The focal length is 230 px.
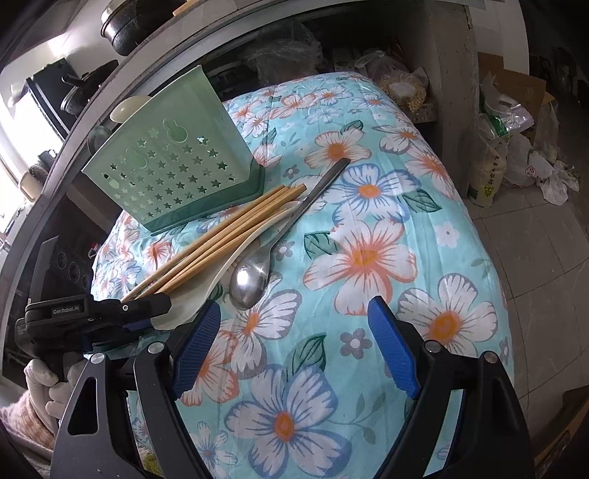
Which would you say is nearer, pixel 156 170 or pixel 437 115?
pixel 156 170

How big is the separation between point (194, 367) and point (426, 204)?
0.168 m

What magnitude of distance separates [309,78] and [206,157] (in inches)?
11.84

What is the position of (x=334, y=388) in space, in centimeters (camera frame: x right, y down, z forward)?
(2.3, 7.9, 10.3)

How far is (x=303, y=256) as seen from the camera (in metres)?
0.162

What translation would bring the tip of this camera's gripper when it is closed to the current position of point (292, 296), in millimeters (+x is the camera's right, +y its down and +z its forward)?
(0, -2, 18)

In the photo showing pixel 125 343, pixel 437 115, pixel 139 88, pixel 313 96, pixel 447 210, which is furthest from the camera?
pixel 437 115

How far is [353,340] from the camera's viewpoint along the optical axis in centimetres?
11.7

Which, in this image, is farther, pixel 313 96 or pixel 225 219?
pixel 313 96

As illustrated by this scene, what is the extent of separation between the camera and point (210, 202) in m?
0.239

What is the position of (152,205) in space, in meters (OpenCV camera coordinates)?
(-0.170, -0.047, 0.237)

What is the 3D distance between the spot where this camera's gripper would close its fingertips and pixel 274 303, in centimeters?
2.5

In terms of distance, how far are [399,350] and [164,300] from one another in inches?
6.95

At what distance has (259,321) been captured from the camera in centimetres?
14.7

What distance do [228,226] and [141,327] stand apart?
0.426 feet

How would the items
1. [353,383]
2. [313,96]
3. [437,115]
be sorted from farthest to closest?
1. [437,115]
2. [313,96]
3. [353,383]

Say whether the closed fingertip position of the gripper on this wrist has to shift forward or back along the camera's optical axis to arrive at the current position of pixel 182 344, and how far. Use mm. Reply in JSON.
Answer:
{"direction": "back", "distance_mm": 53}

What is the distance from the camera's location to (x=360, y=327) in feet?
0.393

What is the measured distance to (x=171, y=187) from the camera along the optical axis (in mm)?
218

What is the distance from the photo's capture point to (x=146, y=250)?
0.807 ft

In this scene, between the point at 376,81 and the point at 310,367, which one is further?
the point at 376,81

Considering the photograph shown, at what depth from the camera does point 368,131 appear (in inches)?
8.07

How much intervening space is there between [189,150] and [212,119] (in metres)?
0.039

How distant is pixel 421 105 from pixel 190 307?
644 millimetres

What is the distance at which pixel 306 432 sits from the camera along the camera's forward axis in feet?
0.298

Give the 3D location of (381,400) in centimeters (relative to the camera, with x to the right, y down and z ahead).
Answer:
(4.7, 8.1, 9.0)

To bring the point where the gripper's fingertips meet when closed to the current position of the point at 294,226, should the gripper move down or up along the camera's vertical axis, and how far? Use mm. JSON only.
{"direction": "up", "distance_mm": 50}
